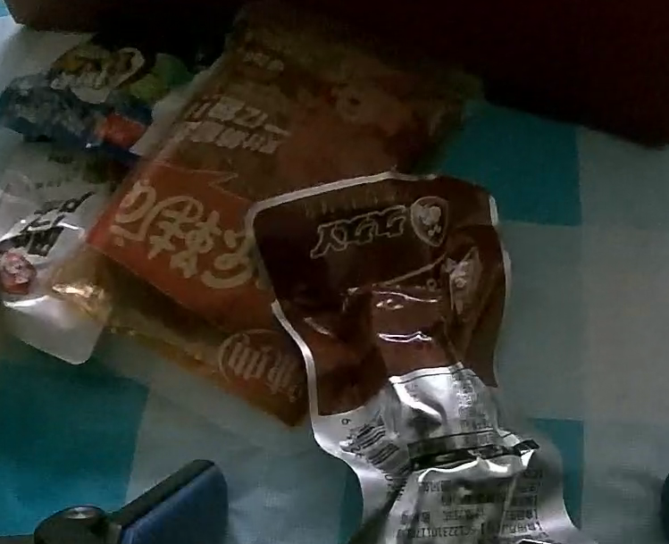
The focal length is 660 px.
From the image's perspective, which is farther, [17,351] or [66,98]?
[66,98]

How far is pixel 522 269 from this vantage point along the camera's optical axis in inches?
6.59

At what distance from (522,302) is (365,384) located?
5.0 centimetres

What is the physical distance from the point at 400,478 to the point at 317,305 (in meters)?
0.046

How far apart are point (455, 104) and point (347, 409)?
0.327ft

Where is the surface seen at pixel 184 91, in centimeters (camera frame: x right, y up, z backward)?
(-4.9, 5.7, -20.3)

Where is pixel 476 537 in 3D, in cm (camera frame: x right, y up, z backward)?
(2.5, -4.9, -11.5)

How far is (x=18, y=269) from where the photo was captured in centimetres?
16.8

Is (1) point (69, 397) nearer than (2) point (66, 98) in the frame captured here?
Yes

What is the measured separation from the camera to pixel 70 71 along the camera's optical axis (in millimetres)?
211

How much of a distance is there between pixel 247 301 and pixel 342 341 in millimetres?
25

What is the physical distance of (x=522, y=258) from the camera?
16.9cm

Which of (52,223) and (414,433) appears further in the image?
(52,223)

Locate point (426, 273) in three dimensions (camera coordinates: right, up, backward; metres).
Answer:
(0.021, 0.000, -0.153)

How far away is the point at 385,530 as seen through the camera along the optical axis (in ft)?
0.382

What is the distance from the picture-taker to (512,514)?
119mm

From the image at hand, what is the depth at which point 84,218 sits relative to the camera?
17.7 centimetres

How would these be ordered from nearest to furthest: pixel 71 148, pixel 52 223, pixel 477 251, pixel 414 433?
1. pixel 414 433
2. pixel 477 251
3. pixel 52 223
4. pixel 71 148

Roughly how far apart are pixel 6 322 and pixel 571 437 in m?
0.148

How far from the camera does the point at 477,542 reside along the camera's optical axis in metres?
0.115

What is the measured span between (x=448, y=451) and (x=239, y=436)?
0.055m

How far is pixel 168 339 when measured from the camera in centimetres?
16.0

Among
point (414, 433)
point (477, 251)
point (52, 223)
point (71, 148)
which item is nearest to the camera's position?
point (414, 433)
